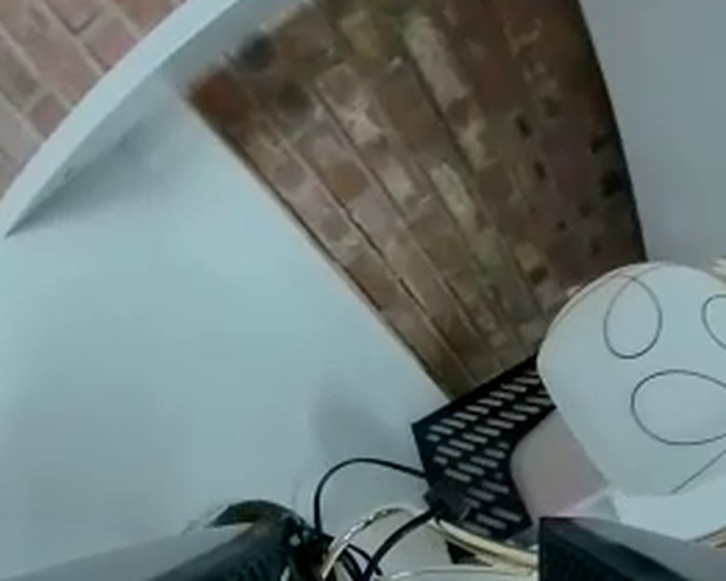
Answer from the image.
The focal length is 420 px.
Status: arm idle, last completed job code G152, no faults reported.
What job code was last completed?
G152

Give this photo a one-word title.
Brickwork

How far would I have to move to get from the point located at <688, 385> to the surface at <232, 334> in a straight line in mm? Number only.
382

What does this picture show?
A tilted view of exposed brick and pale walls, with a rounded white object marked with black loops, a black slotted panel and some cables near the bottom.

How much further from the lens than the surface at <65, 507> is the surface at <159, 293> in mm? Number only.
173

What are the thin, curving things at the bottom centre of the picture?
Black and pale cables

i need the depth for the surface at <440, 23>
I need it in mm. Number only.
457

